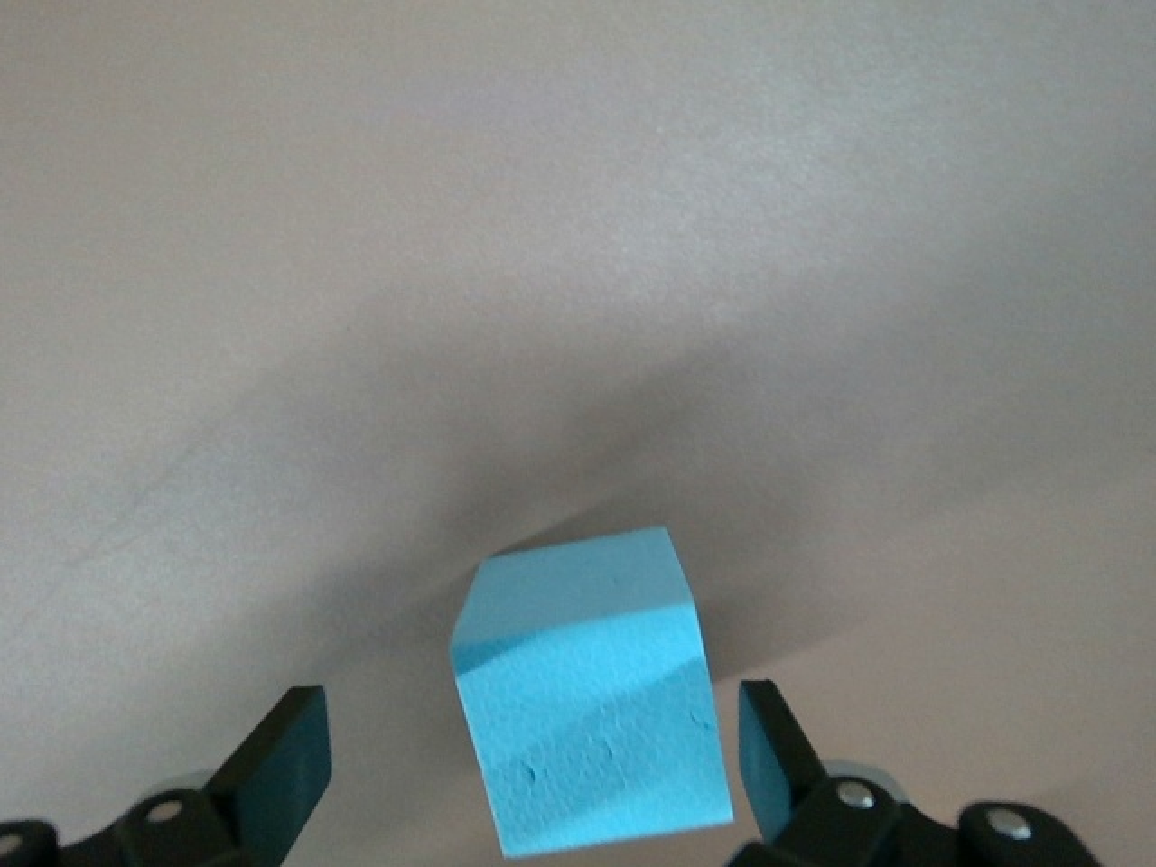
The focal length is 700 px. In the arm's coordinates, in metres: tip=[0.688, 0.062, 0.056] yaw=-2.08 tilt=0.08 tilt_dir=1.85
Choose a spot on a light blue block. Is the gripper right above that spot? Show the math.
Light blue block: at (575, 649)
Going straight down, the gripper lands at: (536, 687)
Error right in the picture ~ 0.009 m
Error up in the picture ~ 0.010 m
Picture right, in the arm's axes = (cos(yaw), sin(yaw)) = (cos(-2.08), sin(-2.08)) = (-0.487, -0.873)
Picture up, in the arm's axes = (-sin(yaw), cos(yaw)) = (0.873, -0.487)
Move = error right * picture right + error up * picture up = 0.009 * (-0.487, -0.873) + 0.010 * (0.873, -0.487) = (0.004, -0.013) m
Target = tip + move = (0.688, 0.062) + (0.004, -0.013) = (0.692, 0.049) m
Distance to move = sqrt(0.004**2 + (-0.013)**2) = 0.014 m
Lined up (within 0.02 m)? 0.014 < 0.02, so yes
